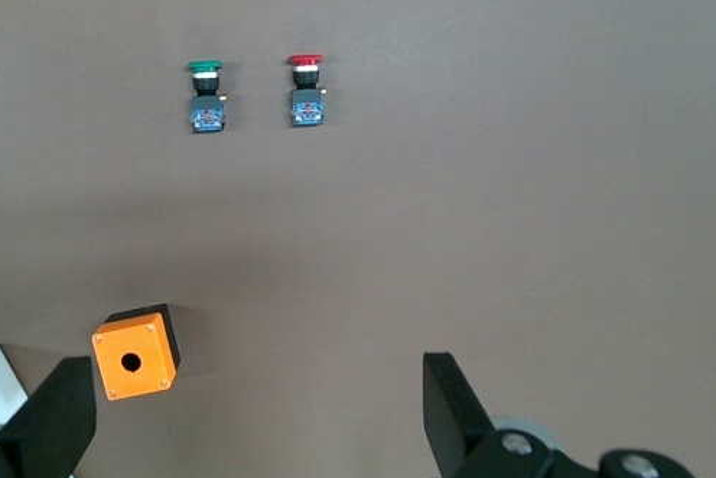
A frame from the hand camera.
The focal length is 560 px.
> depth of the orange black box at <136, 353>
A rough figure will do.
From the look of it, the orange black box at <136, 353> is 0.62 meters from the camera.
